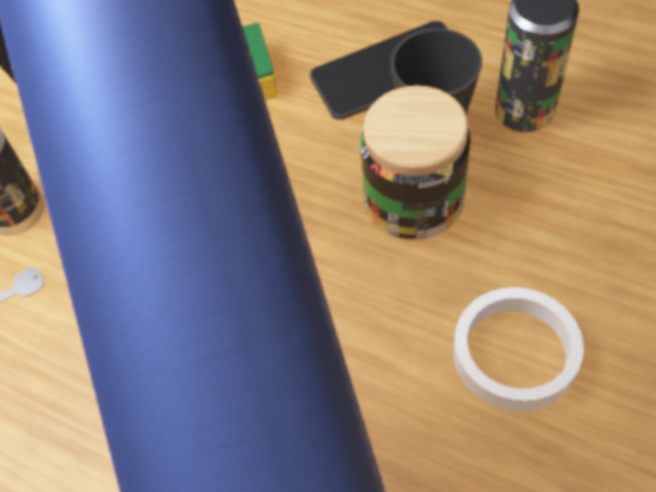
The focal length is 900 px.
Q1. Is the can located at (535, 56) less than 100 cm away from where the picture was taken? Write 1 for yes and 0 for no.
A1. 1

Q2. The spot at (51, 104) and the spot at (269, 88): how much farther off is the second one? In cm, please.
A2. That's about 61.5 cm.

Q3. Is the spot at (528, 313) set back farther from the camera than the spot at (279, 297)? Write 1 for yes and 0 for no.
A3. 1

